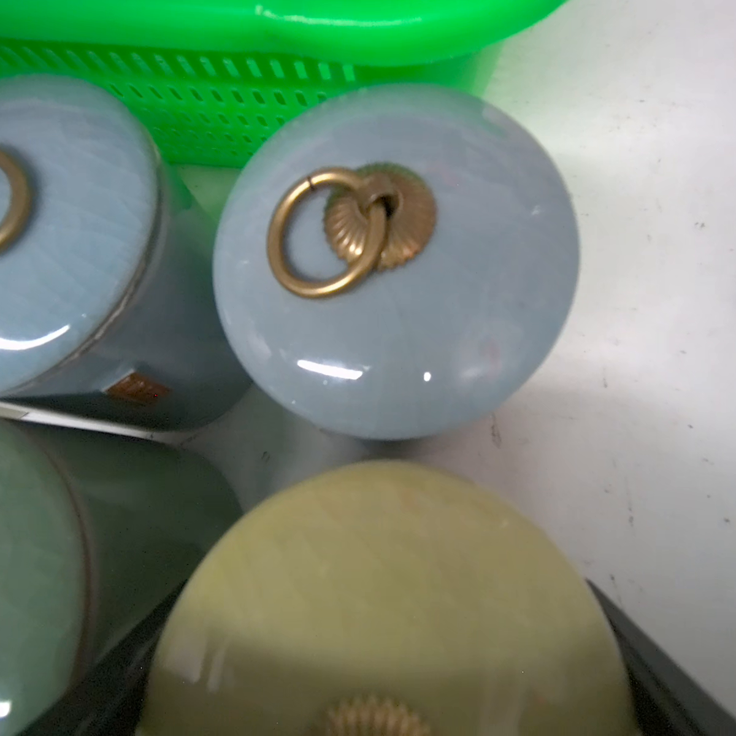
Q1. Distance from the end of the fingers to the tea canister at (391, 573), please. I need it in cm.
A1. roughly 3.7 centimetres

